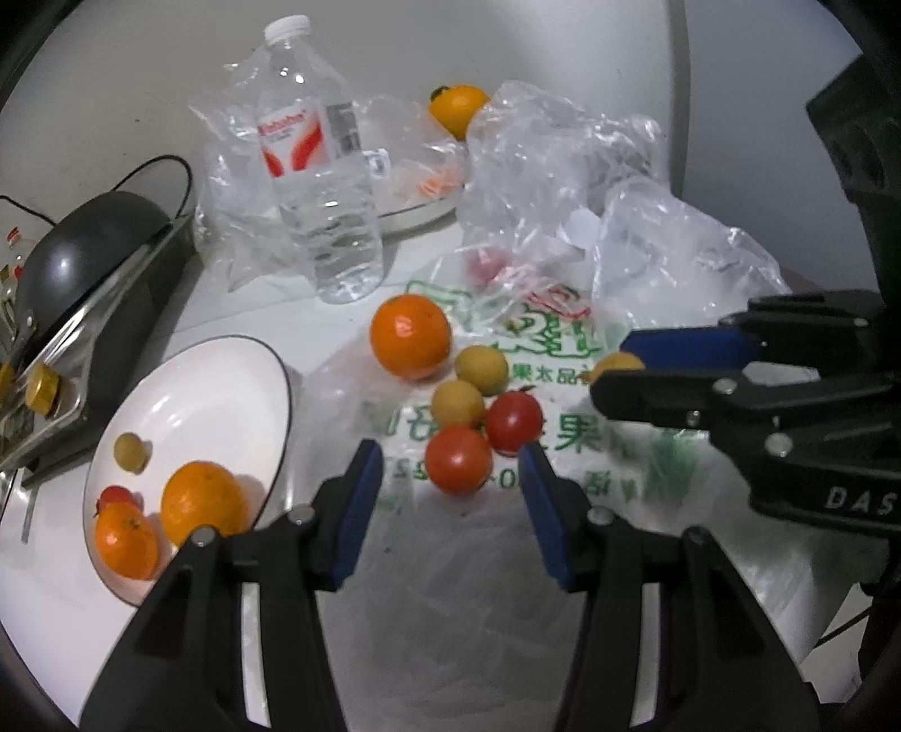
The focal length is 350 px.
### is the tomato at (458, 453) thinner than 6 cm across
Yes.

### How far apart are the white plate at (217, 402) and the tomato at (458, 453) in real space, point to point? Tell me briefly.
Estimated: 16 cm.

